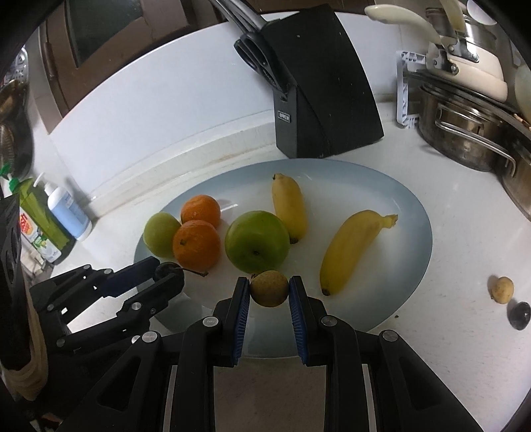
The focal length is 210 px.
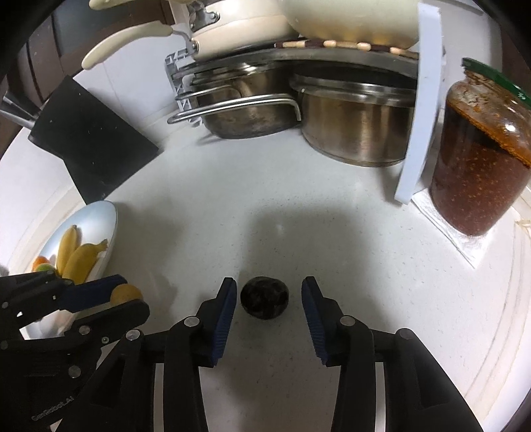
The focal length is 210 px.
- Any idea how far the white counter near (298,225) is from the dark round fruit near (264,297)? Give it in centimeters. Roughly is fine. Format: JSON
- {"result_cm": 8}
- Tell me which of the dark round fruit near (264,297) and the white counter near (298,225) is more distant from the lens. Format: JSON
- {"result": "white counter"}
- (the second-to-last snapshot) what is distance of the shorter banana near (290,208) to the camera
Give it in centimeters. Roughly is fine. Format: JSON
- {"result_cm": 19}
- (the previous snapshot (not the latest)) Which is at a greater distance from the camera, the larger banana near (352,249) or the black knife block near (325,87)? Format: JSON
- {"result": "black knife block"}
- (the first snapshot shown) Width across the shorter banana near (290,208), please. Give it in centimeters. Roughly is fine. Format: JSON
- {"result_cm": 3}
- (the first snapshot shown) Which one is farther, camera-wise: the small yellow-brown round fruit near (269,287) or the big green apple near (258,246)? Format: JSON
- {"result": "big green apple"}
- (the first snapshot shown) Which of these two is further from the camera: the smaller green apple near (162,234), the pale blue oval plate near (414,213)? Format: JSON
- {"result": "smaller green apple"}
